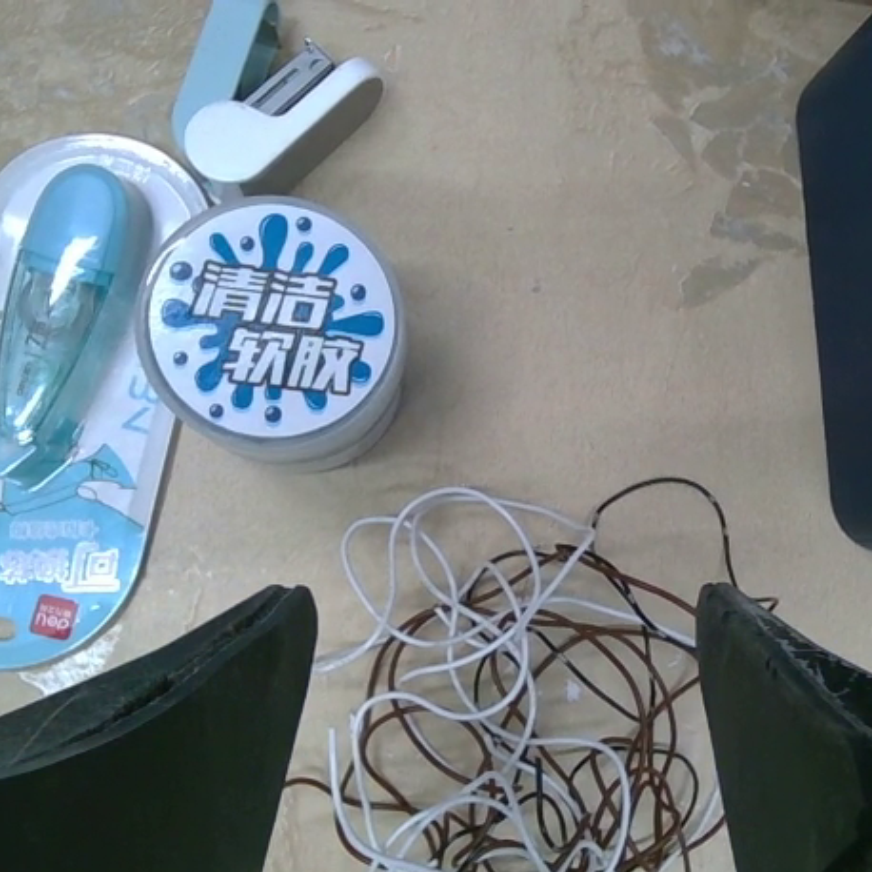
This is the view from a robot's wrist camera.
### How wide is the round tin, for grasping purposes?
roughly 6.2 cm

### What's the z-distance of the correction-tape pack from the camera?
roughly 23.4 cm

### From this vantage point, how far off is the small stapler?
roughly 25.2 cm

